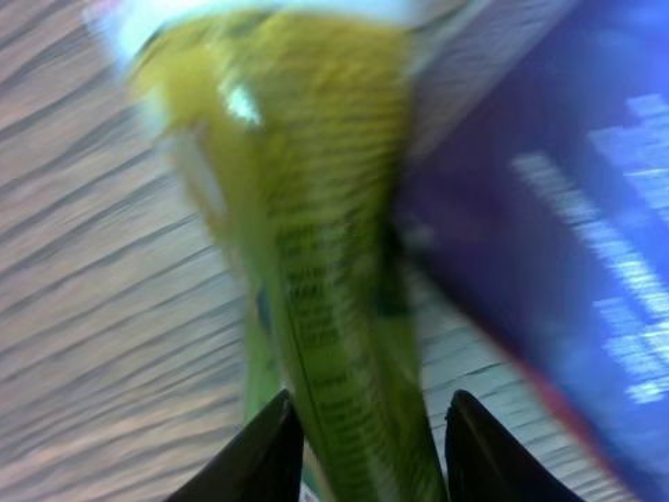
the purple pack left-right relation to gripper: Right
the purple pack height off gripper centerline, wrist view: Up by 32 mm
the purple pack along-axis offset from fingertips: 40 mm
